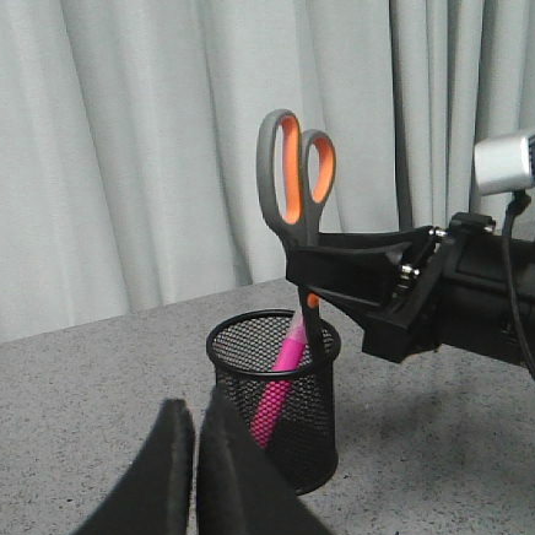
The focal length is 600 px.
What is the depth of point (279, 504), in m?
0.077
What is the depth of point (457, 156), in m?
0.795
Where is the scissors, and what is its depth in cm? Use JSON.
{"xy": [296, 226], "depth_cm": 34.0}
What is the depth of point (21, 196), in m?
0.620
